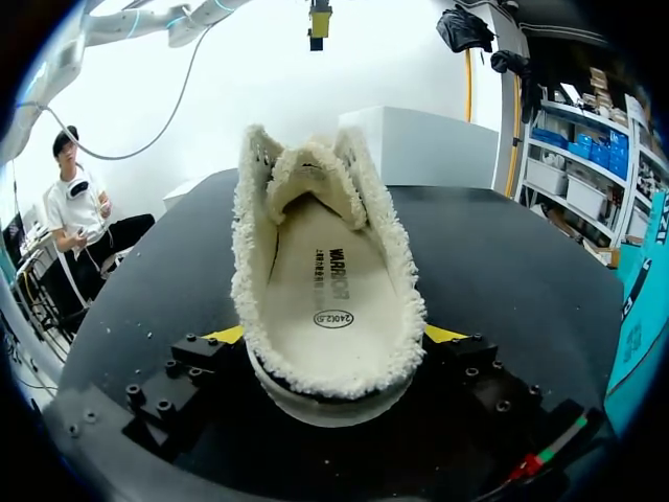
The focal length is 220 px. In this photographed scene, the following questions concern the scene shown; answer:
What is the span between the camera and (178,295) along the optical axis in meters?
0.134

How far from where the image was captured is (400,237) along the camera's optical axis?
91 millimetres

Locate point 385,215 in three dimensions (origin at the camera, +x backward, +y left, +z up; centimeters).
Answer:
(-9.7, -2.2, 1.5)

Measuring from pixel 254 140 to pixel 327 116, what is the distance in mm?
1383

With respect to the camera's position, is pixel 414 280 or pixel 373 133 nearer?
pixel 414 280

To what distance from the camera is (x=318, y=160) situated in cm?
12.8

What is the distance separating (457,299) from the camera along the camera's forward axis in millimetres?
133

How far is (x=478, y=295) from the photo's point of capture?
5.29 inches

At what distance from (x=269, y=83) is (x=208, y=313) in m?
1.454

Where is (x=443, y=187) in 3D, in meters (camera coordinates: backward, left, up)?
(-0.377, -0.208, 0.118)

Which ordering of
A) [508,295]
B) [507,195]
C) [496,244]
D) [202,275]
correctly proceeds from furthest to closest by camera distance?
[507,195], [496,244], [202,275], [508,295]

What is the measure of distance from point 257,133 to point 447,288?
159mm

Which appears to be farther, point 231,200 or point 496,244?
point 231,200

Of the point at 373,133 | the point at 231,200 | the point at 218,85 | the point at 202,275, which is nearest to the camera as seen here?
the point at 202,275

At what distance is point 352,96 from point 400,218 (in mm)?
1337

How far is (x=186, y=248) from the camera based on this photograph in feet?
0.636

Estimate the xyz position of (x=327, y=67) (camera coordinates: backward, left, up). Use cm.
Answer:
(-105.1, 5.3, 116.0)

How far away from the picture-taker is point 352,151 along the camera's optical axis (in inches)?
4.29

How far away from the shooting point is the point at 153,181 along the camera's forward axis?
1.156m

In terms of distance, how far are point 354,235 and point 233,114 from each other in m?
1.437

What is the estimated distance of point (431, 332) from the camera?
0.089 meters

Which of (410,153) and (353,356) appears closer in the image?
(353,356)

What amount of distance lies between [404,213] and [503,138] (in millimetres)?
2143
